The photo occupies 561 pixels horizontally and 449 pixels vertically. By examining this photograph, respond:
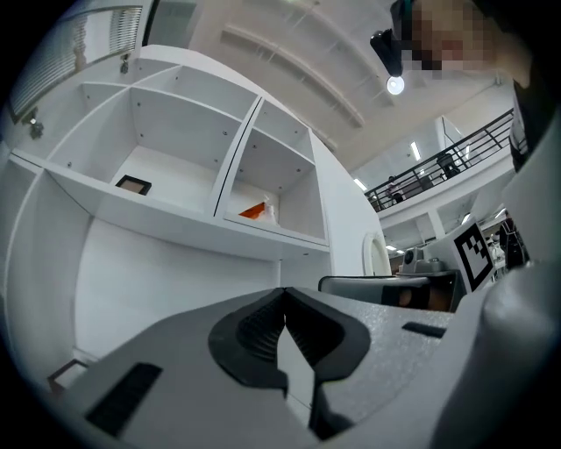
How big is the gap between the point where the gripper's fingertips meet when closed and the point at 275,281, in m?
0.413

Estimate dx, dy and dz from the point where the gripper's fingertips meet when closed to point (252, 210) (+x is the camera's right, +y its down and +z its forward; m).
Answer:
(-0.074, -0.083, 0.191)

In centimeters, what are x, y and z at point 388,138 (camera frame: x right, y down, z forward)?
(353.7, -277.0, 320.8)

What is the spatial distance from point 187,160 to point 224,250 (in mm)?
388

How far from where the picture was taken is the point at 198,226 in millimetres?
206

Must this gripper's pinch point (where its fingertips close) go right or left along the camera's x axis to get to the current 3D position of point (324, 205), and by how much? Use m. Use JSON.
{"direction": "right", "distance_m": 0.126}

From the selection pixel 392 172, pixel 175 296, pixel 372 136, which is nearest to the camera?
pixel 175 296

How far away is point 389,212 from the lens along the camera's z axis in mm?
2772

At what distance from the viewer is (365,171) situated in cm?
431.3

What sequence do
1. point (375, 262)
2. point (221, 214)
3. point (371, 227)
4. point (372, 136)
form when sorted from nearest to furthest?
point (221, 214), point (375, 262), point (371, 227), point (372, 136)

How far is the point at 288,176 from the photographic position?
0.518 meters

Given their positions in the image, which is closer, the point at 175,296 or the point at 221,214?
the point at 221,214

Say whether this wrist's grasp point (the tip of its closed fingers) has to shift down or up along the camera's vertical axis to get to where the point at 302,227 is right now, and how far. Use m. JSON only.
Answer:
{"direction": "up", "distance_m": 0.038}

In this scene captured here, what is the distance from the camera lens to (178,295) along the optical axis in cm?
29.4

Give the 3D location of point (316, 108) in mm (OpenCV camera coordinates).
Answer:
(1101, -3557, 3273)

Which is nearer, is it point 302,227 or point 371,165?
point 302,227

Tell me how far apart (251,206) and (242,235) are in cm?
31.8

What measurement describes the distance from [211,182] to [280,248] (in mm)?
377

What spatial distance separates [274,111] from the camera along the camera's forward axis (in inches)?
20.30

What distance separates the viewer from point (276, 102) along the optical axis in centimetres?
116.9

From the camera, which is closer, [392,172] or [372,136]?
[372,136]

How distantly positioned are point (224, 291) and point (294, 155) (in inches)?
19.89

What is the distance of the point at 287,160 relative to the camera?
0.443 meters

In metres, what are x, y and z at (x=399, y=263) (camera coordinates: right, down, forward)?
(5.677, 1.960, 4.986)

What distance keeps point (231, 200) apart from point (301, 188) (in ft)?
0.896

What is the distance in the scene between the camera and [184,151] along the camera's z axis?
388 millimetres

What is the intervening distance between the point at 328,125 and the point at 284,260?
5.018m
